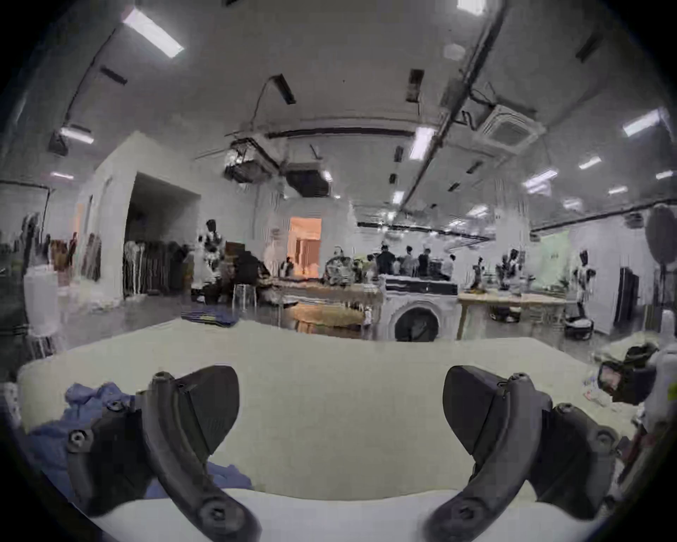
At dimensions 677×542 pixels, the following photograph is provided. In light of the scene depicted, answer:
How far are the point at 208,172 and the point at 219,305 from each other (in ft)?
11.379

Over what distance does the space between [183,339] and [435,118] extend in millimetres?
5306

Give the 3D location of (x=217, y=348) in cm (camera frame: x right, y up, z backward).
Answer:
(-44.8, -28.2, -61.8)

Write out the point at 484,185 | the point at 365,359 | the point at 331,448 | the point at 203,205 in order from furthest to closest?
the point at 484,185
the point at 203,205
the point at 365,359
the point at 331,448

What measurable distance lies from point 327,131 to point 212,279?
3.799m

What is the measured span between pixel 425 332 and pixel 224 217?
5.573 metres

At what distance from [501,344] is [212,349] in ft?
4.405

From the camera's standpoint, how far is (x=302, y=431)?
333mm

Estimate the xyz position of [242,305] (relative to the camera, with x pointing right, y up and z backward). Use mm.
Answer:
(-1665, -579, -3199)

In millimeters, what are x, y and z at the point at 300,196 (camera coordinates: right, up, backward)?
(-1334, 2638, -6610)

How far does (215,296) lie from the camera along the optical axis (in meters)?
3.196

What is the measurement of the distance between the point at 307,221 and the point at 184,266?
412.7cm

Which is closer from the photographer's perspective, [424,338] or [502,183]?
[424,338]

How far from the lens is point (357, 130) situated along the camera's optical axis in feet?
11.590

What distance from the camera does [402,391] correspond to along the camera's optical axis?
505 mm

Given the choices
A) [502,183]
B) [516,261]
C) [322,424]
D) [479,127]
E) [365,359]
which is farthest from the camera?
[502,183]

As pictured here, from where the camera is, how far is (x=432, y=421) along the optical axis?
0.364 metres

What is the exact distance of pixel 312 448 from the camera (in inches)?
11.35

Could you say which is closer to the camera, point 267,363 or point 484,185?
point 267,363

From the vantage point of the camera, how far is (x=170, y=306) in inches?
103.79

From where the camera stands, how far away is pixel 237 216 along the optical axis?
215.53 inches

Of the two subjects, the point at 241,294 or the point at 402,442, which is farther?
the point at 241,294

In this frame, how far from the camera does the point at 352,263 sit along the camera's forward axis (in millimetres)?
1706
